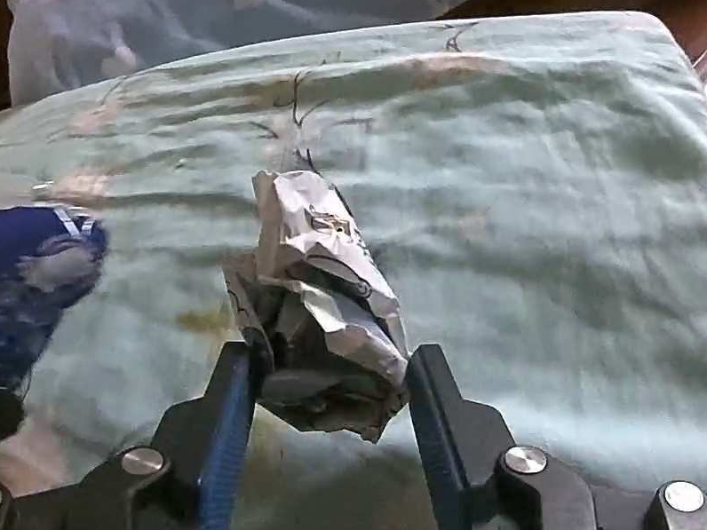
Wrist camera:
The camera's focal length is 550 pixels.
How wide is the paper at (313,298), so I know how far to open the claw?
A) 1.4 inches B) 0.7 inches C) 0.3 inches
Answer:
A
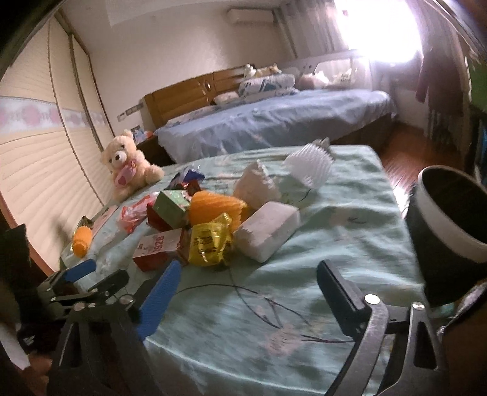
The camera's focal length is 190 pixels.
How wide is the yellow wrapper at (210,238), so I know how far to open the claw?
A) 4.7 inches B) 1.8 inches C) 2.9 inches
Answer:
B
